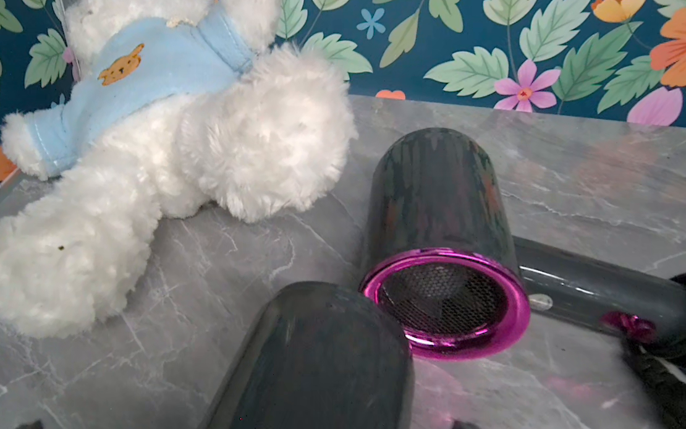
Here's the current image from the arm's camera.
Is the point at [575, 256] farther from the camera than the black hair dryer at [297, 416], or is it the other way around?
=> The point at [575, 256] is further away.
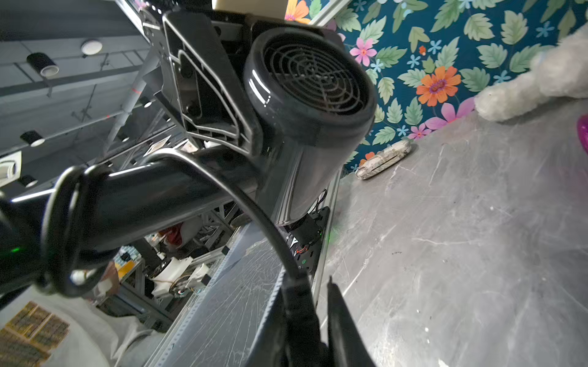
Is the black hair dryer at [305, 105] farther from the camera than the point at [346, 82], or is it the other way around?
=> The point at [346, 82] is further away.
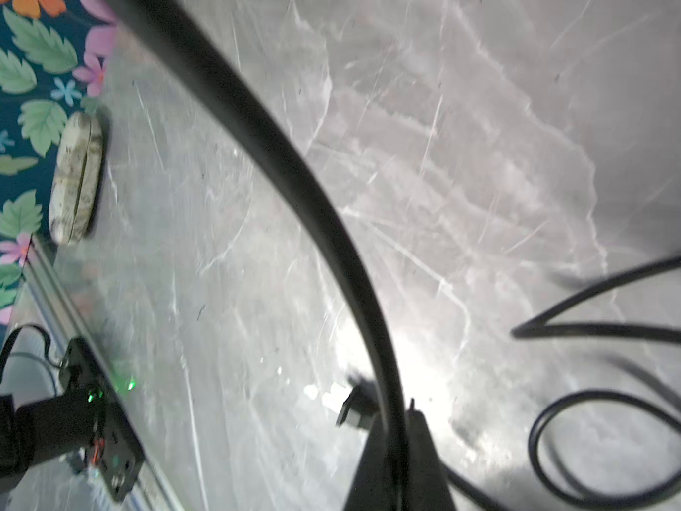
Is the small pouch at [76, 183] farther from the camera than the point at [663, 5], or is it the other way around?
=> The small pouch at [76, 183] is further away.
